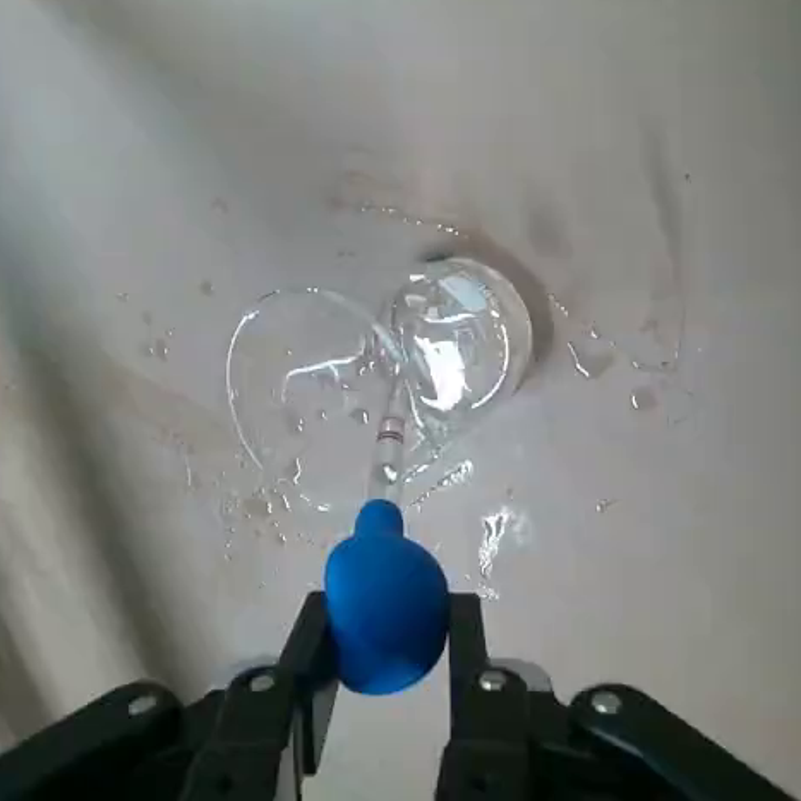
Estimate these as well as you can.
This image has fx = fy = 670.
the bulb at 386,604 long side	46 millimetres.
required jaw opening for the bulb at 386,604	26 millimetres.
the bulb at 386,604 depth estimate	135 millimetres.
